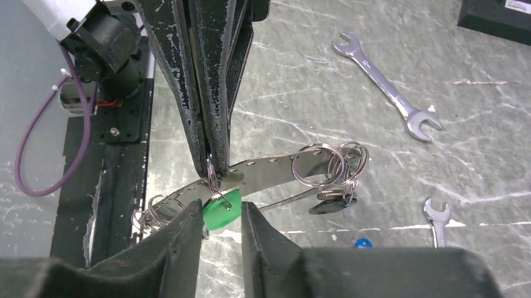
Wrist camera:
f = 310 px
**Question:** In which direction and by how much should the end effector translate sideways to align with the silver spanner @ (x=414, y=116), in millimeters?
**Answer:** 276 millimeters to the right

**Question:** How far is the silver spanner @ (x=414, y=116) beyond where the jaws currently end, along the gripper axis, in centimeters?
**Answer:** about 28.0 centimeters

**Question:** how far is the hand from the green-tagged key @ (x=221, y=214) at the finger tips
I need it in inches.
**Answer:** about 0.3 inches

